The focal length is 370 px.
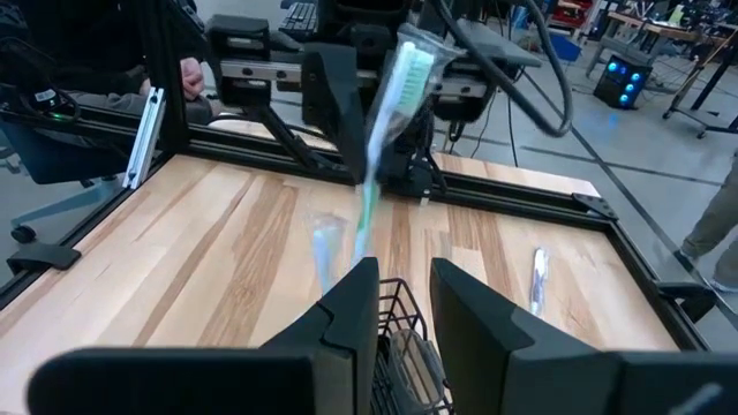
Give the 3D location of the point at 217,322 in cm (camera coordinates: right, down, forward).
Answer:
(-15.4, 11.4, 37.9)

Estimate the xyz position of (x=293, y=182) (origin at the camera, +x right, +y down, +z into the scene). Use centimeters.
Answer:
(-12.1, -4.4, 60.1)

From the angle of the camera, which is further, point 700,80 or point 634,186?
point 700,80

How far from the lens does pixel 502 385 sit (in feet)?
0.20

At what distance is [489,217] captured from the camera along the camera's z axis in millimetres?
608

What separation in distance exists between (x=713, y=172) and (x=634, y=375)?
14.714ft

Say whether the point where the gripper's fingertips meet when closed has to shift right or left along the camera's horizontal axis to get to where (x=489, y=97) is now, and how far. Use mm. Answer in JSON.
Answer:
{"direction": "right", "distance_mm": 71}

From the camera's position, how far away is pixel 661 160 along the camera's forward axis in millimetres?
3358

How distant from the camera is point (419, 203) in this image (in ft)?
2.00

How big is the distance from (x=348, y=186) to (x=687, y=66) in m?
6.70

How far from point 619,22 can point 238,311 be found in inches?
249.84

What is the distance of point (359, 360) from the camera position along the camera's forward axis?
6.3 cm

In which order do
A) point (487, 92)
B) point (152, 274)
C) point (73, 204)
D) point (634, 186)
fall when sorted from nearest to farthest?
1. point (487, 92)
2. point (152, 274)
3. point (73, 204)
4. point (634, 186)

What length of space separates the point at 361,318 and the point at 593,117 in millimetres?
4801

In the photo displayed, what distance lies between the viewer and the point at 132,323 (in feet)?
1.19

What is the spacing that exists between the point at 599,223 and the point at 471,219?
222 mm

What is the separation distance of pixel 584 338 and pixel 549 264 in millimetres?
122

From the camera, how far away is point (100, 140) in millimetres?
615

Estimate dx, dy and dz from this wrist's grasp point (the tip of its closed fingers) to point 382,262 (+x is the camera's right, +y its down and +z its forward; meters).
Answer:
(0.007, 0.049, 0.377)

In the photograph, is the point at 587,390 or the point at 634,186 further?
the point at 634,186

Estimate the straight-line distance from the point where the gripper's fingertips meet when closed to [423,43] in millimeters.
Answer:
105

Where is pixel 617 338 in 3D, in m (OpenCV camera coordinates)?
(0.297, 0.153, 0.443)

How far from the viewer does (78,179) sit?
114.4cm

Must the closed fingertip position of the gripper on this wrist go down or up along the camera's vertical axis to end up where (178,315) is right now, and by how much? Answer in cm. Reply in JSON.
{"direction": "down", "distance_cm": 8.8}

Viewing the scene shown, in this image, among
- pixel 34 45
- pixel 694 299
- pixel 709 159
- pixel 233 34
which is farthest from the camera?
pixel 709 159

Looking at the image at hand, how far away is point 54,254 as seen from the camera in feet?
1.33

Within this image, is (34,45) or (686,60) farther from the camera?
(686,60)
